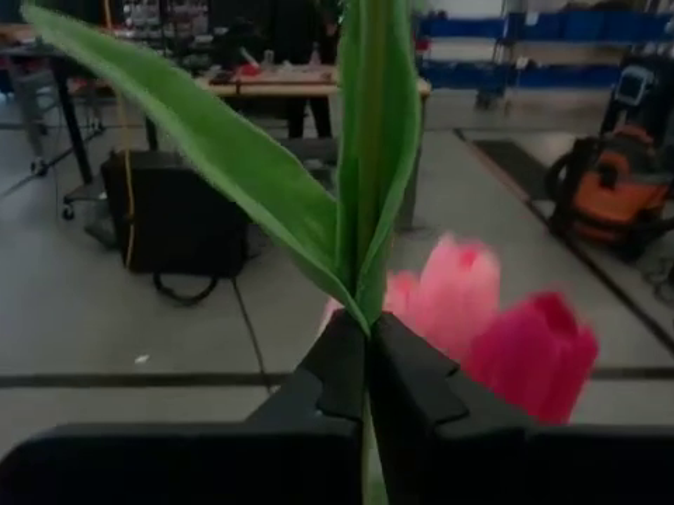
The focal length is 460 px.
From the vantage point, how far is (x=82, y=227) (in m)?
2.62

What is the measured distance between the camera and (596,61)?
15.571 ft

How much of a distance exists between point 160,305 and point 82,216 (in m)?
1.13

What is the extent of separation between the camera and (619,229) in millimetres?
2669

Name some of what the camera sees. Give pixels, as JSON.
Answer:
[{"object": "red tulip", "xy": [539, 355]}, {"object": "pink tulip", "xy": [459, 286]}]

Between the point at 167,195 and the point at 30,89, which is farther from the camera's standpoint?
the point at 30,89

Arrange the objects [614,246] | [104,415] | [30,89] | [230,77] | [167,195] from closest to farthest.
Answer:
[104,415]
[167,195]
[230,77]
[614,246]
[30,89]

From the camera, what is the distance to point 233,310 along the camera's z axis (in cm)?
200.2

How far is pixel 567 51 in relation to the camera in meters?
4.71

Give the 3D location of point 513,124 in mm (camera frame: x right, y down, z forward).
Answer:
(1945, -1421, 5058)

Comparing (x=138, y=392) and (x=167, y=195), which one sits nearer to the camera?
(x=138, y=392)

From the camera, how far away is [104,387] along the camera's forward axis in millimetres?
1576

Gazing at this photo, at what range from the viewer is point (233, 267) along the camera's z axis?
7.212 ft

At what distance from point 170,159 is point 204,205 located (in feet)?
0.85

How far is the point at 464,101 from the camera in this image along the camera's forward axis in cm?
524.6

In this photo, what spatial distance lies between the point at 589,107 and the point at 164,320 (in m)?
5.05

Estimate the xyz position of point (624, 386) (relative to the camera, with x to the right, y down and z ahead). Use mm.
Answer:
(1119, 524, 1773)

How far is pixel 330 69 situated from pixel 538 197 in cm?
178.9
